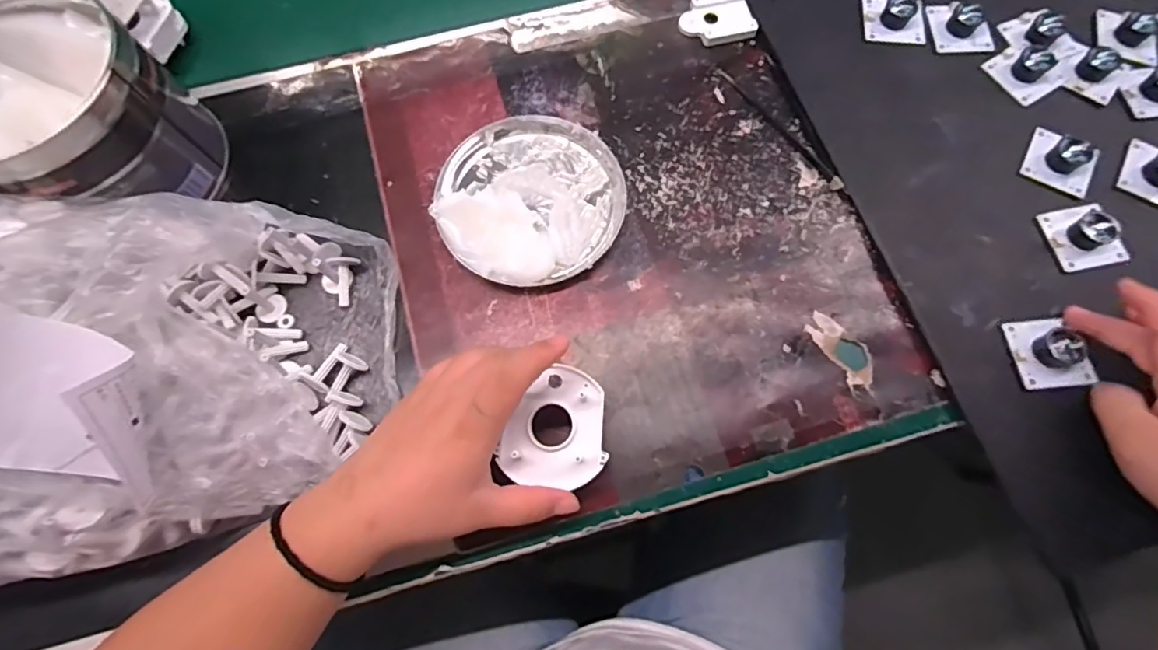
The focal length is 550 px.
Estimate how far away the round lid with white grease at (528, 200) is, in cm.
37.5
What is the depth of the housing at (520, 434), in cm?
31.0
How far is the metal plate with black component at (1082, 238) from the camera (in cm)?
35.2
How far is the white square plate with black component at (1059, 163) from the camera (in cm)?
37.0
